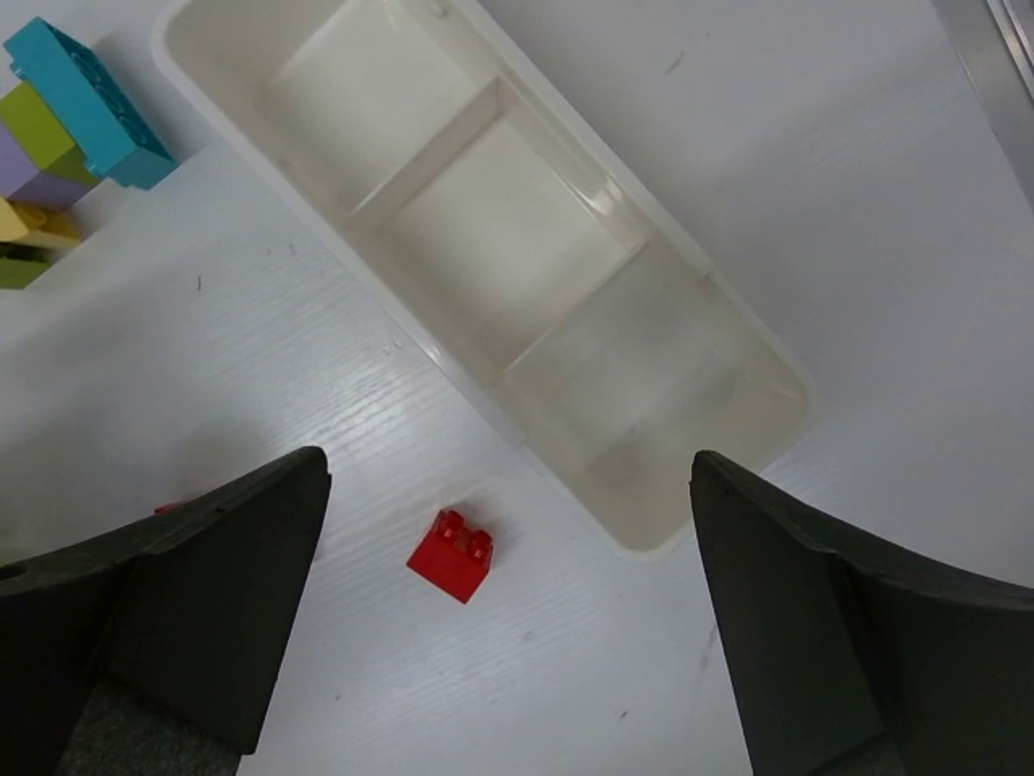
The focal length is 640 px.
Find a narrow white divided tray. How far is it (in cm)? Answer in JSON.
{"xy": [396, 120], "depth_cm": 28.1}
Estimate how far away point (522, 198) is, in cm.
28.3
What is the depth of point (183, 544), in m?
0.090
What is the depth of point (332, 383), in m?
0.296
